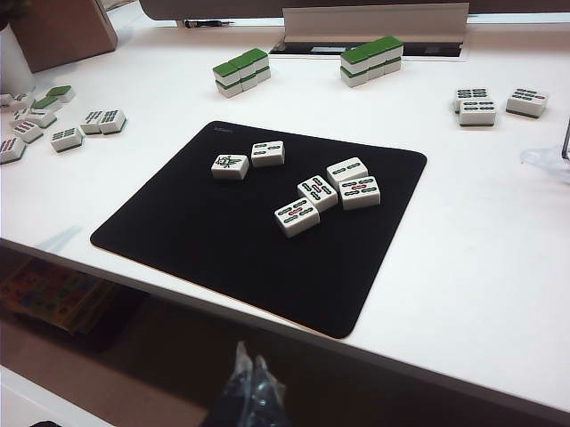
[INFO] the white table at [481, 258] observed depth (cm): 41.3
[INFO] less depth (the black mat at [259, 223] vs the spot at [196, 129]): black mat at [259, 223]
[INFO] which farther the spot at [183, 155] or the spot at [146, 270]: spot at [183, 155]
[INFO] the spot at [303, 280] distance from viewpoint (cm): 42.6
[INFO] the spot at [247, 250] camera distance (cm): 47.0
[INFO] farther target (the spot at [388, 263], the spot at [46, 15]): spot at [46, 15]
